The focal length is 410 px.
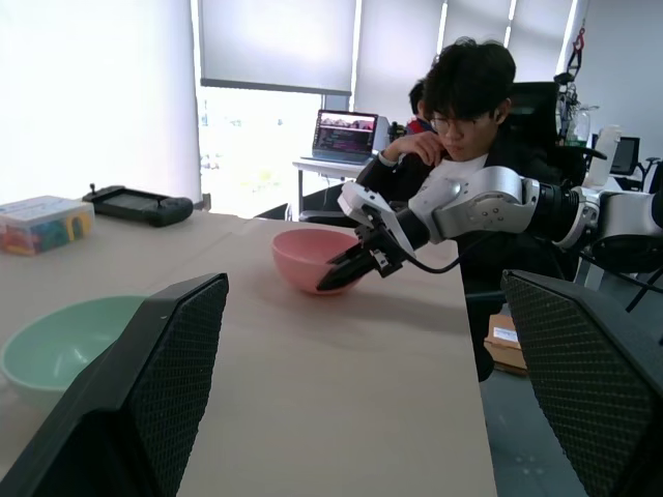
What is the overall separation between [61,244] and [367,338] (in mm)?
521

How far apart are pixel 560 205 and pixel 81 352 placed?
1.630ft

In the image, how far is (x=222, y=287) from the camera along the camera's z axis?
3.95 inches

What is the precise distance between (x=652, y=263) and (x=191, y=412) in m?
0.47

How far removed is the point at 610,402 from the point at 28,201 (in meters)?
0.82

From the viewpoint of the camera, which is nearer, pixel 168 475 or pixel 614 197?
pixel 168 475

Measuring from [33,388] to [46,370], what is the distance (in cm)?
7.8

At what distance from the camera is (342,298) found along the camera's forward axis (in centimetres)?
49.7

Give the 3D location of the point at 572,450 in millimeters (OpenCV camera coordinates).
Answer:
(44, 36, 73)

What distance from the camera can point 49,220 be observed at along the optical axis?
617 millimetres

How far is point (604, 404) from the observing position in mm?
65

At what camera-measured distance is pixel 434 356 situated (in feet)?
1.30

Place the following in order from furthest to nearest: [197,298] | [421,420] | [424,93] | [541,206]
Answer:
[424,93]
[541,206]
[421,420]
[197,298]

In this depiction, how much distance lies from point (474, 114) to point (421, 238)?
52.7 centimetres

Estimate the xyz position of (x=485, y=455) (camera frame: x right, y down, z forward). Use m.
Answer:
(0.110, 0.147, 0.291)

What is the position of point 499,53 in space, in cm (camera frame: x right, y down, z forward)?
(35.3, -42.0, 84.8)

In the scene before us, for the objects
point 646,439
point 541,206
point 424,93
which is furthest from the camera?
point 424,93

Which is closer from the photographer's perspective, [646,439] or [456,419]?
[646,439]

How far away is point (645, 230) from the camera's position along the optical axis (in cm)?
38.2

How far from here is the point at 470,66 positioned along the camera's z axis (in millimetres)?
845

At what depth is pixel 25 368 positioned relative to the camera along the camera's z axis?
0.33m

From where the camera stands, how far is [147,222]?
74.6cm
